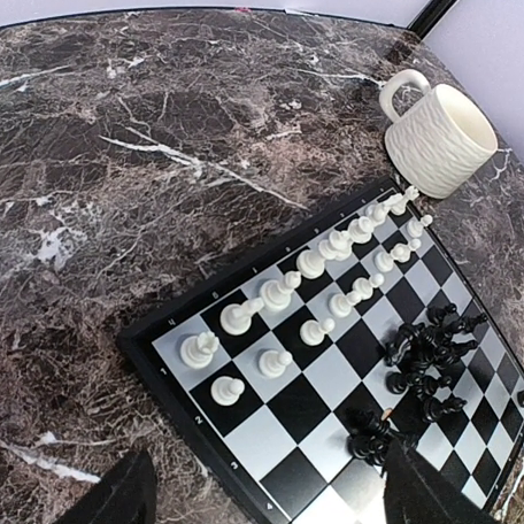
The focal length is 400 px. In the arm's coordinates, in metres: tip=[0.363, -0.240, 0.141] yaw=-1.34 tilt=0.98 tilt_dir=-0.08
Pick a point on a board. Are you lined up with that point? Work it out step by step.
Board: at (275, 448)
Where the gripper would land if it went straight down: (174, 461)
Error right in the image: about 0.053 m
Error up in the image: about 0.009 m
Image right, in the arm's axes = (cos(yaw), sin(yaw)) = (cos(-1.34), sin(-1.34)) = (0.229, -0.973)
Image up, in the arm's axes = (-sin(yaw), cos(yaw)) = (0.973, 0.229)
Move = error right * image right + error up * image up = 0.053 * (0.229, -0.973) + 0.009 * (0.973, 0.229) = (0.021, -0.050) m
Target = tip + move = (0.363, -0.240) + (0.021, -0.050) = (0.384, -0.290) m
Distance to move = sqrt(0.021^2 + (-0.050)^2) = 0.054 m
Lined up (within 0.02 m)? 0.054 >= 0.02, so no
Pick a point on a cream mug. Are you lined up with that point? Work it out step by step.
Cream mug: at (440, 139)
Where the gripper would land if it went straight down: (174, 461)
Error right in the image: about 0.210 m
Error up in the image: about 0.263 m
Image right, in the arm's axes = (cos(yaw), sin(yaw)) = (cos(-1.34), sin(-1.34)) = (0.229, -0.973)
Image up, in the arm's axes = (-sin(yaw), cos(yaw)) = (0.973, 0.229)
Move = error right * image right + error up * image up = 0.210 * (0.229, -0.973) + 0.263 * (0.973, 0.229) = (0.304, -0.144) m
Target = tip + move = (0.363, -0.240) + (0.304, -0.144) = (0.667, -0.384) m
Distance to move = sqrt(0.304^2 + (-0.144)^2) = 0.336 m
Lined up (within 0.02 m)? 0.336 >= 0.02, so no
